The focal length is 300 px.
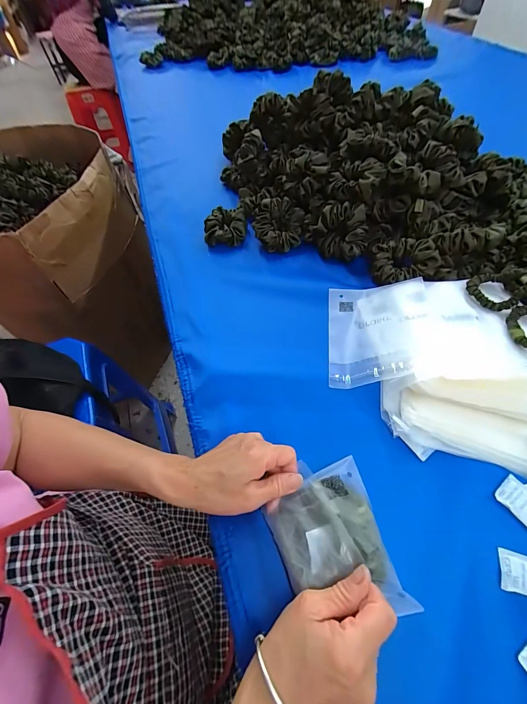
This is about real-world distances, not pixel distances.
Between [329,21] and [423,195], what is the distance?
162.0 cm

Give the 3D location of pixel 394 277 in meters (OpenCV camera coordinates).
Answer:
(0.202, -0.115, 0.470)

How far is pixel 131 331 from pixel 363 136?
84.8 centimetres

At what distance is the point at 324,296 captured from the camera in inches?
19.38

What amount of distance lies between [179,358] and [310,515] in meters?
0.262

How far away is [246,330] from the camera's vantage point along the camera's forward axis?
1.507ft

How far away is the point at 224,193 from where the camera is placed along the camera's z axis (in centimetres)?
69.2

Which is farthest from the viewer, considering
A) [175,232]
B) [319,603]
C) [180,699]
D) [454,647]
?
[175,232]

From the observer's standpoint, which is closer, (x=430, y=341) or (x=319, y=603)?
(x=319, y=603)

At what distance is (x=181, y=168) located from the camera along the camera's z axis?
790 mm

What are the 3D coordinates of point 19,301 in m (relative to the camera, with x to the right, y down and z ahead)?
(-0.687, -0.142, 0.856)

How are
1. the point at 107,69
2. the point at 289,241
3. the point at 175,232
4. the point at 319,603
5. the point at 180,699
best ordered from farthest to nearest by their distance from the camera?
1. the point at 107,69
2. the point at 175,232
3. the point at 289,241
4. the point at 180,699
5. the point at 319,603

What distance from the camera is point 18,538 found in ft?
0.701

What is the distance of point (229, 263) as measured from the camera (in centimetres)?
54.8

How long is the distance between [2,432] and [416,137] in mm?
771

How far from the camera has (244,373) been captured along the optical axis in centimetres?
42.1

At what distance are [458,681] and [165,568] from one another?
0.973 ft

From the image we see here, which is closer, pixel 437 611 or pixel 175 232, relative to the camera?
pixel 437 611

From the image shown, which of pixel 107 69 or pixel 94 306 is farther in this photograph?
pixel 107 69

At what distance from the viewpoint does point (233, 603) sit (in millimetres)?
277

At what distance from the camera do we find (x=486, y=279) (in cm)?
43.3

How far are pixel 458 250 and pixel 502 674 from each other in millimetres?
483

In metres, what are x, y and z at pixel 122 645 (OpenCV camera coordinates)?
(-0.116, 0.242, 0.251)
